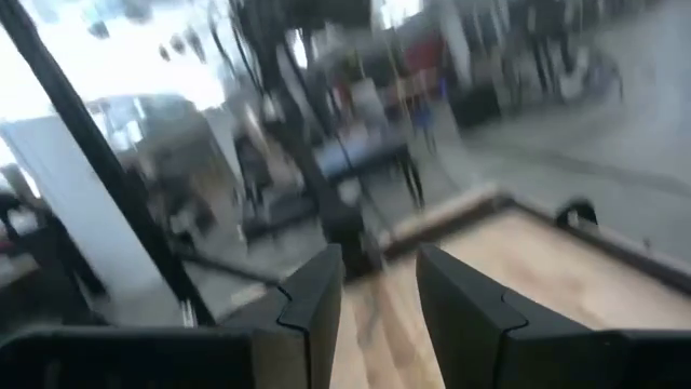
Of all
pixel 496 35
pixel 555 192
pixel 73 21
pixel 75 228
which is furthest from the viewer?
pixel 496 35

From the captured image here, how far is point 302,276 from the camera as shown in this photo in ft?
0.27

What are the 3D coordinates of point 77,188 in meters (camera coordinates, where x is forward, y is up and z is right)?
(3.822, 0.088, -2.969)

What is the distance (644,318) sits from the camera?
411mm

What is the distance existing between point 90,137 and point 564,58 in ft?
15.67

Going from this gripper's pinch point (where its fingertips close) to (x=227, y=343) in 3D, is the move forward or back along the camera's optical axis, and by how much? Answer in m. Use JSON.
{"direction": "back", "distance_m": 0.074}

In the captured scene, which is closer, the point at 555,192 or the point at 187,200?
the point at 555,192

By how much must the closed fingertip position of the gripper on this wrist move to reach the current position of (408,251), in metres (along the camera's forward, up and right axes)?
(0.671, -0.103, 0.128)

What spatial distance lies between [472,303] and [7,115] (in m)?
4.72

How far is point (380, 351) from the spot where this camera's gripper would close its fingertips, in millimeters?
489

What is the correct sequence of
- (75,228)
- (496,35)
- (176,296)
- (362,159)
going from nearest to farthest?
(176,296) → (362,159) → (75,228) → (496,35)

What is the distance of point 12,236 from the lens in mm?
3645

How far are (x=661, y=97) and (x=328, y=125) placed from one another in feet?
12.12

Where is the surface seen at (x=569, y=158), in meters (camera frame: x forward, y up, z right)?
(2.944, 0.324, 1.890)

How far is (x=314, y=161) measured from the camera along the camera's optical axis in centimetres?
77.4

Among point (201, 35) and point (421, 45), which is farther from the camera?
point (421, 45)

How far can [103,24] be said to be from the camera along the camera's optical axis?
11.555 feet

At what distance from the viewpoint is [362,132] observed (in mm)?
1403

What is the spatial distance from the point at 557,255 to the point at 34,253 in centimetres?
483.1

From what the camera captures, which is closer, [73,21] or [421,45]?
[73,21]

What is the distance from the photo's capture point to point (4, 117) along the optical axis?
3.36m

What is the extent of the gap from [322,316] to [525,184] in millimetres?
3144

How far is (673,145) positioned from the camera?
247.6cm

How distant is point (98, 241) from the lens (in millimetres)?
3945

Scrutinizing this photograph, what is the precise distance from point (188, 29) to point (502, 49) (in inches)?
145.29

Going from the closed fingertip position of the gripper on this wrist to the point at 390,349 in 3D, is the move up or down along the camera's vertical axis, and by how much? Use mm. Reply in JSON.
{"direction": "down", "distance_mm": 216}

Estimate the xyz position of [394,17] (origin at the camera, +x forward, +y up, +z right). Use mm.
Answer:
(4343, 2225, 600)
